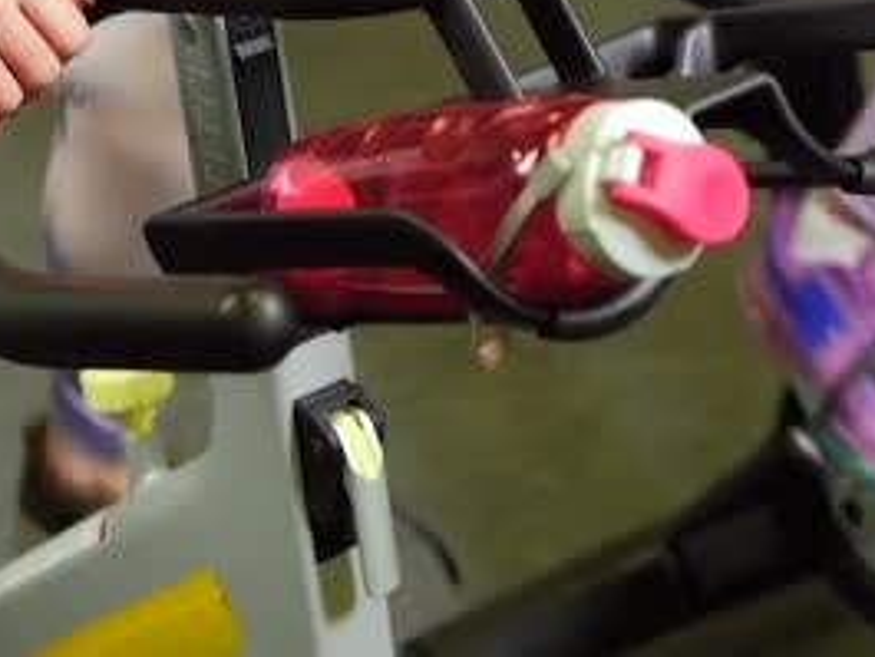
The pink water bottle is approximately 0.07m in width.
